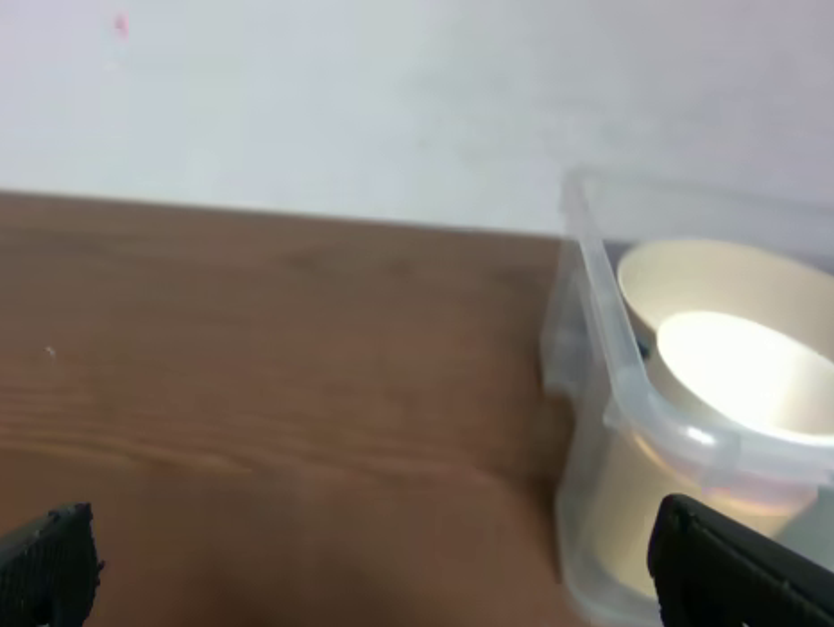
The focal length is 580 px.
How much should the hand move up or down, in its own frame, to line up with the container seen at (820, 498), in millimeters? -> down 69 millimeters
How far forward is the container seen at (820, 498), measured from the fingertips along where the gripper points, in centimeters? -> 8.1 centimeters
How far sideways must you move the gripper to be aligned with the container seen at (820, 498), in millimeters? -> right 158 millimeters
